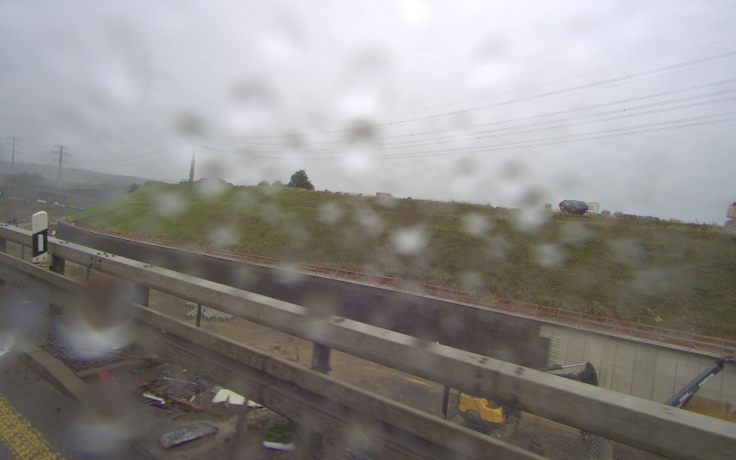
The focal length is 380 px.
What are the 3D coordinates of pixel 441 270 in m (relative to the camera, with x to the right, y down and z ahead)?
(8.69, 3.54, 45.62)

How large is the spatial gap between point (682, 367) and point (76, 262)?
37.7 meters

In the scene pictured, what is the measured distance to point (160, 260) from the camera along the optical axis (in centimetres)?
7569

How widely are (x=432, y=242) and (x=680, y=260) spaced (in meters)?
26.3

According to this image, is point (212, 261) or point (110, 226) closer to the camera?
point (110, 226)

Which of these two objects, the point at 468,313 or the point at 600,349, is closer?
the point at 600,349

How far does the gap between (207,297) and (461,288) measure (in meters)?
36.0

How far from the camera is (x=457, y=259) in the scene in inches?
1838

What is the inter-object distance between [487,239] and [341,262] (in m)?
20.0

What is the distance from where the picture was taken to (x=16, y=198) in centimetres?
408

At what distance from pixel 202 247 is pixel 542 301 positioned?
61.9 metres

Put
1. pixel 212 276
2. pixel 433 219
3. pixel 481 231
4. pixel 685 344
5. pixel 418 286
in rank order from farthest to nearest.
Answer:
1. pixel 212 276
2. pixel 433 219
3. pixel 481 231
4. pixel 418 286
5. pixel 685 344

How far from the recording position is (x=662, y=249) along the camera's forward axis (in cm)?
3959

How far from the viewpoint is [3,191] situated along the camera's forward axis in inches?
156

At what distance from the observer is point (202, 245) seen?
74.5 meters

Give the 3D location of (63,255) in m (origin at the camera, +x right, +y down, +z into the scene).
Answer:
(-3.47, 0.17, 4.28)

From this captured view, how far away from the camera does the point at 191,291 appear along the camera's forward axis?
5649 centimetres

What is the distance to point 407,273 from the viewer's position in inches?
1842

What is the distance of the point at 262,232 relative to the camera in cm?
7029

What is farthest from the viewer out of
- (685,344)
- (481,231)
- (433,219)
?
(433,219)

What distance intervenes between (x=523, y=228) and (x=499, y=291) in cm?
1258

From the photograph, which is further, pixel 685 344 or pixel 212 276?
pixel 212 276

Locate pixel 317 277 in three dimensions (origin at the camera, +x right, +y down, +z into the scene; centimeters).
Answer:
(-680, 469, 4985)
